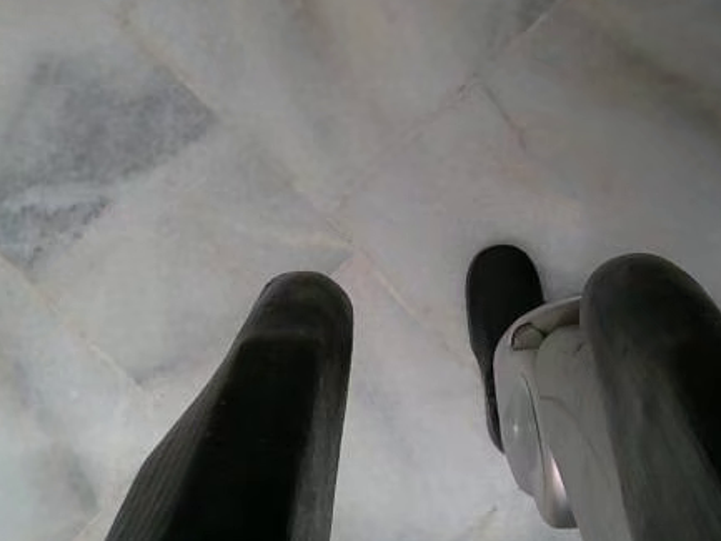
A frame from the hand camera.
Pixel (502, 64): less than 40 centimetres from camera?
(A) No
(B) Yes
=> A
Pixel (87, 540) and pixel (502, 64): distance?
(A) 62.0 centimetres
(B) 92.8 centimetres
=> A
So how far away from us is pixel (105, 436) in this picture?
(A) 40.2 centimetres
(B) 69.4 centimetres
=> B
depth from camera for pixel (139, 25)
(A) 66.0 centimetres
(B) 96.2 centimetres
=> A
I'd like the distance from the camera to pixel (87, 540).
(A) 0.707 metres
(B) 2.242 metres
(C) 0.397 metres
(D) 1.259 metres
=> A
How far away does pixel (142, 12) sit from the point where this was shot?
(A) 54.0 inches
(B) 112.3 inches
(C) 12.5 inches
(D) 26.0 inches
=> D
